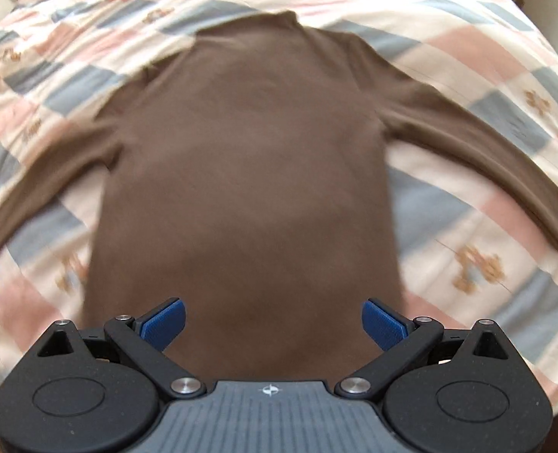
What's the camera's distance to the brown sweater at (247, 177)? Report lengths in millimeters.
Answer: 303
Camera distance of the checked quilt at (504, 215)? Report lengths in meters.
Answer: 0.272
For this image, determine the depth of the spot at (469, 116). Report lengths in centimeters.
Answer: 31.9
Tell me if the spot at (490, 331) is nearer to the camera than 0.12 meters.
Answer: yes
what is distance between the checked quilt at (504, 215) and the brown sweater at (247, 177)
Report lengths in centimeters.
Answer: 31.5
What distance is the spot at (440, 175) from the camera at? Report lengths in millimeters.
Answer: 296
